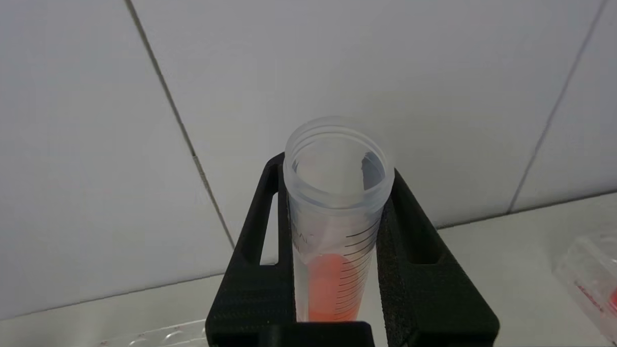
the spot at pixel x=51, y=180 vs the spot at pixel x=72, y=27 farther: the spot at pixel x=51, y=180
depth to the spot at pixel x=152, y=31: 24.8 centimetres
the spot at pixel x=583, y=329 range from camera: 35.9 centimetres
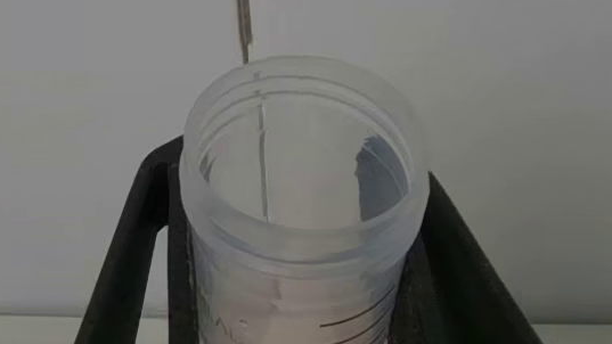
depth to the spot at pixel x=520, y=27: 28.9 centimetres
the spot at pixel x=487, y=161 range from camera: 32.7 centimetres
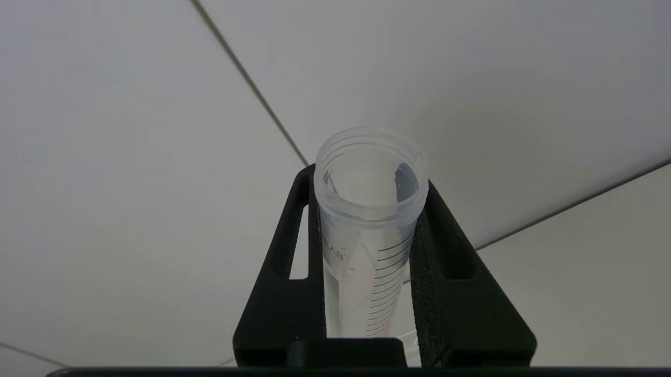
depth to the spot at pixel x=514, y=354: 6.2 centimetres
the spot at pixel x=598, y=151 range from camera: 38.9 centimetres
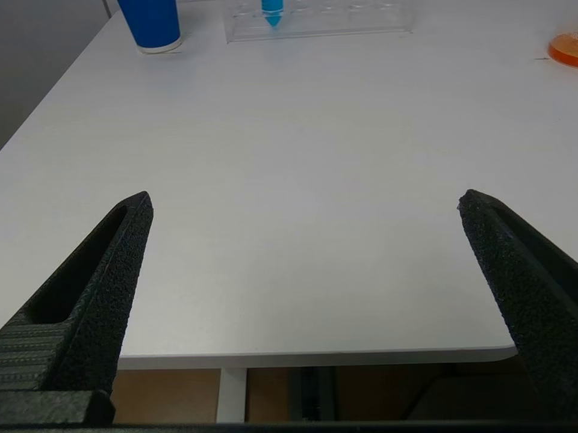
depth to the spot at pixel x=161, y=218: 29.2 centimetres
the spot at pixel x=281, y=55 range from camera: 46.5 centimetres
